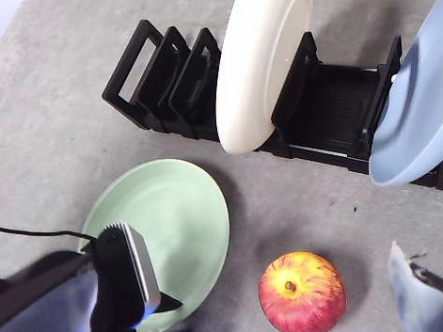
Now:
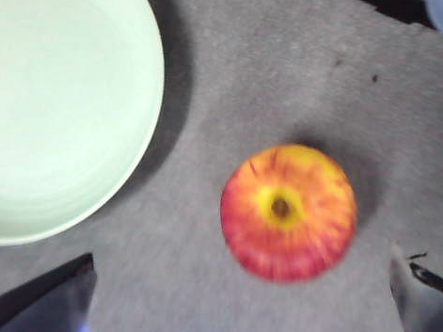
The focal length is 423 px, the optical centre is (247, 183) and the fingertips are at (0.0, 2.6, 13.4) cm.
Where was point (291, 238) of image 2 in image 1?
[295, 302]
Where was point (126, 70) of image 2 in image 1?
[209, 224]
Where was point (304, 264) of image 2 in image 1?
[304, 317]
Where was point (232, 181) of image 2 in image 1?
[263, 275]
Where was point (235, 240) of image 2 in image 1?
[265, 308]
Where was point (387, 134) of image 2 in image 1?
[368, 241]
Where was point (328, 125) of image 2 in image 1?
[330, 241]
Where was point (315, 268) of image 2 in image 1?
[311, 319]
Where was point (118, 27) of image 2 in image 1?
[204, 202]
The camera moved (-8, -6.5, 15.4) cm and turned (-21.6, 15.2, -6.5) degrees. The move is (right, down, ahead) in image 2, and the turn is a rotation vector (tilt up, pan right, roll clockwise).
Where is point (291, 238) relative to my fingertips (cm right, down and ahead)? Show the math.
Same point in image 1: (295, 302)
Lens distortion: small
With the camera's turn undone = (295, 302) rotated by (21.6, -15.2, 6.5) degrees = (177, 137)
Parallax in x = 177 - 291 = -114 px
Pixels from centre = 177 - 247 = -70 px
Depth = (focal length × move right - pixels from centre × move ahead) / parallax = (423 × (-8) - (-70) × 15.4) / (-114) = (-3384 - (-1078)) / (-114) = -2306 / (-114) = 20.2 cm
Right of the camera = (x - centre x) × depth / focal length = (291 - 247) × 20.2 / 423 = 2.1 cm
Down from the camera = (y - centre y) × depth / focal length = (238 - 183) × 20.2 / 423 = 2.6 cm
From the fingertips = (right, down, depth) - fingertips = (2.1, 2.6, 20.2) - (0.0, 2.6, 13.4) = (2.1, 0.0, 6.8) cm
Between the fingers? no
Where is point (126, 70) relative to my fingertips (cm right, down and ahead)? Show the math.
Same point in image 1: (209, 224)
Lens distortion: small
With the camera's turn undone = (209, 224) rotated by (21.6, -15.2, 6.5) degrees = (90, 46)
Parallax in x = 90 - 126 = -36 px
Pixels from centre = 90 - 247 = -157 px
Depth = (focal length × move right - pixels from centre × move ahead) / parallax = (423 × (-8) - (-157) × 15.4) / (-36) = (-3384 - (-2417.8)) / (-36) = -966.2 / (-36) = 26.8 cm
Right of the camera = (x - centre x) × depth / focal length = (126 - 247) × 26.8 / 423 = -7.7 cm
Down from the camera = (y - centre y) × depth / focal length = (70 - 183) × 26.8 / 423 = -7.2 cm
From the fingertips = (right, down, depth) - fingertips = (-7.7, -7.2, 26.8) - (0.0, 2.6, 13.4) = (-7.7, -9.8, 13.4) cm
Between the fingers? no
